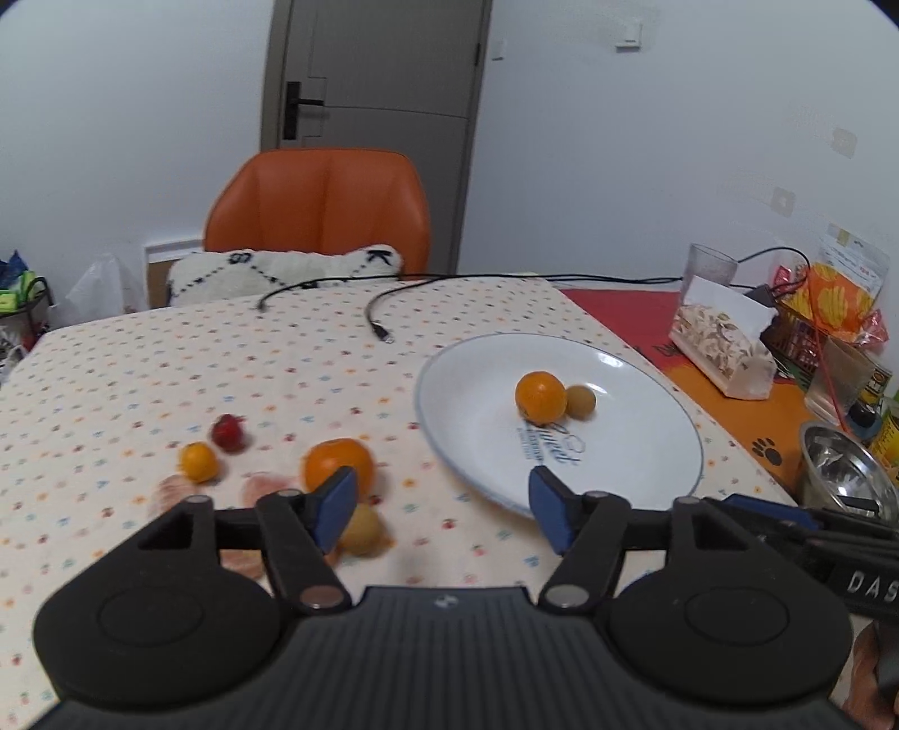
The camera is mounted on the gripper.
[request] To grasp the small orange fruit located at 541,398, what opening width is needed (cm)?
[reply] 3.7 cm.
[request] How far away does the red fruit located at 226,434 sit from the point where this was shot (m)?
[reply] 0.244 m.
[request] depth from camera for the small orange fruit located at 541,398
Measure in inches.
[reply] 11.5 in.
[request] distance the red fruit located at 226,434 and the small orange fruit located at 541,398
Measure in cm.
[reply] 21.7 cm.
